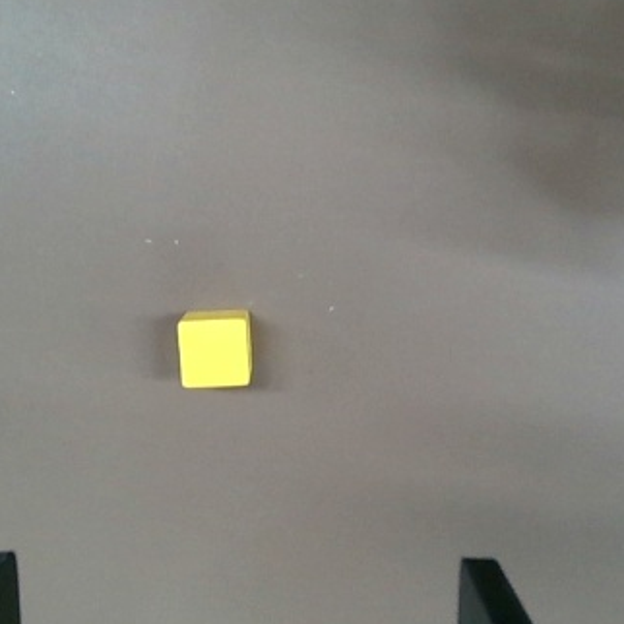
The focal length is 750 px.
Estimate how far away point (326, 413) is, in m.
0.606
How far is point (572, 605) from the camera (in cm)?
63.3
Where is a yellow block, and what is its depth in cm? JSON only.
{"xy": [216, 338], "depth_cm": 54.4}
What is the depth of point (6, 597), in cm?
14.6
